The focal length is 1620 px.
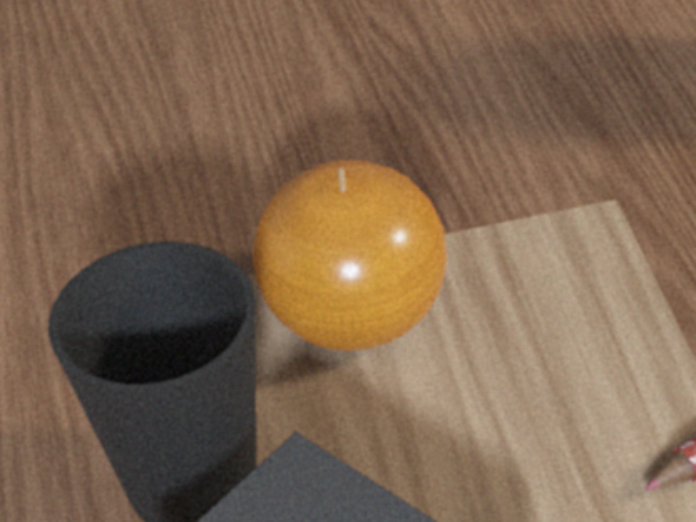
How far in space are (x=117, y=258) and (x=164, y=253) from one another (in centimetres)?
1.7

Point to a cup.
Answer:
(159, 338)

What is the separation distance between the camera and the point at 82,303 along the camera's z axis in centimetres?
59.8

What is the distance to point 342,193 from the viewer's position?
0.650 meters

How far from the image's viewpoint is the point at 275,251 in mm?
651

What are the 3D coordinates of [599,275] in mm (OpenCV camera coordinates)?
(111, 6, 710)

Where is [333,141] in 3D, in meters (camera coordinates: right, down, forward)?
(-0.007, -0.058, 0.789)

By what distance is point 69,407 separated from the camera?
68.0cm

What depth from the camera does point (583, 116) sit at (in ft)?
2.585

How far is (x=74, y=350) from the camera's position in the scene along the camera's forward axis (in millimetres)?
594

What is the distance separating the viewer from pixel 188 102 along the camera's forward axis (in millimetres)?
818

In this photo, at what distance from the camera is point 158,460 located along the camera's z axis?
58.7cm
